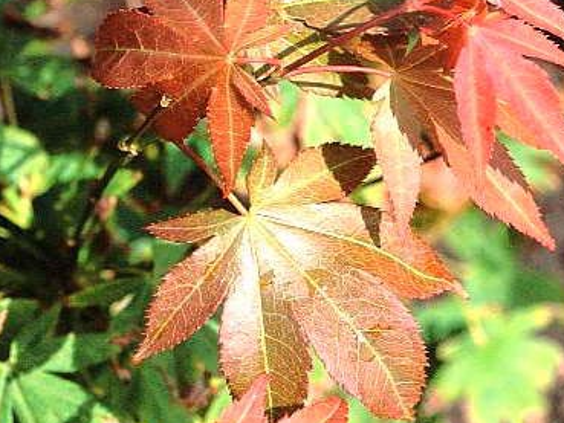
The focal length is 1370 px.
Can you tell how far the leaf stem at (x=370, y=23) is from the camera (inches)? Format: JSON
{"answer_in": 13.2}

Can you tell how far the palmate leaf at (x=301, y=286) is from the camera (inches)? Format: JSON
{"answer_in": 14.4}

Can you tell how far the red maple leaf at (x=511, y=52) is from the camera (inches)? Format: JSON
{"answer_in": 13.2}

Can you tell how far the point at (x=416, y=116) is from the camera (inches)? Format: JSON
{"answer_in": 13.8}

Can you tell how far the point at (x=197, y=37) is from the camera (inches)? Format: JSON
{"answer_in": 13.4}

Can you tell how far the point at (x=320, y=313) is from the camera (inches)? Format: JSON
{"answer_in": 14.3}

